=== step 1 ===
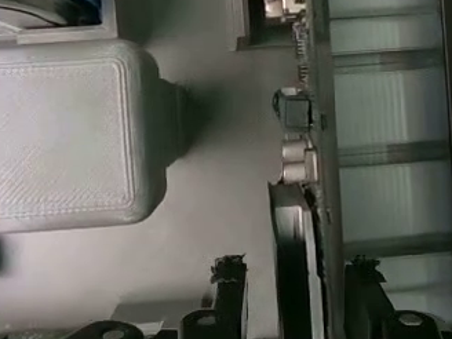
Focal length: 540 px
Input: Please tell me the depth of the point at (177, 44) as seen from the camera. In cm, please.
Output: The point at (177, 44) sits about 21.7 cm away.
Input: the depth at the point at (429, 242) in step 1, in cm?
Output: It's about 23.0 cm away.
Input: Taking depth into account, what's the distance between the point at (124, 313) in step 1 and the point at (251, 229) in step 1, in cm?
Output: Just about 5.9 cm.
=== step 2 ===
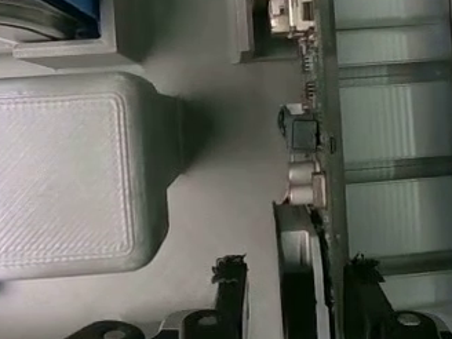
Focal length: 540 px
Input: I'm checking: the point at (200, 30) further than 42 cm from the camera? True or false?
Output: false
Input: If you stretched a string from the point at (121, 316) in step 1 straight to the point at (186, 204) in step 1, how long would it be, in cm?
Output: About 4.9 cm.
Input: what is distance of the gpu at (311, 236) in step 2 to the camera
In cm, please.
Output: That's 14.6 cm.
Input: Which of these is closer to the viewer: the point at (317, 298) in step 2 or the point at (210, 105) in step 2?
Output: Going with the point at (317, 298) in step 2.
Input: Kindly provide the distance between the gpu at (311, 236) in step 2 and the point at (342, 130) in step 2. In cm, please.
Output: 8.4 cm or so.
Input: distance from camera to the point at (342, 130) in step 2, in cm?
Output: Approximately 21.9 cm.
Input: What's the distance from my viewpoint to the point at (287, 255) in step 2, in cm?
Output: 14.7 cm or so.
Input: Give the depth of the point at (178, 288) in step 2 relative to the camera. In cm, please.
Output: I'd say 22.2 cm.
